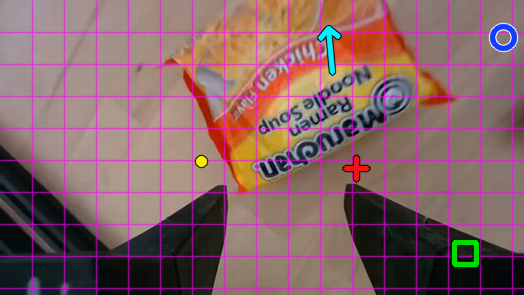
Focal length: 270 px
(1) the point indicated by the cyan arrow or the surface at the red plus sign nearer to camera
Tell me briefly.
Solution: The point indicated by the cyan arrow is closest.
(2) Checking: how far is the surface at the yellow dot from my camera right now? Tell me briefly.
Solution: Approximately 19.9 centimetres.
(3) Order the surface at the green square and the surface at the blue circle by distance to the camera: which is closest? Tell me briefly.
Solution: The surface at the green square is closest.
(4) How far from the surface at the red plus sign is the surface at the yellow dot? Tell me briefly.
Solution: Best guess: 11.1 centimetres.
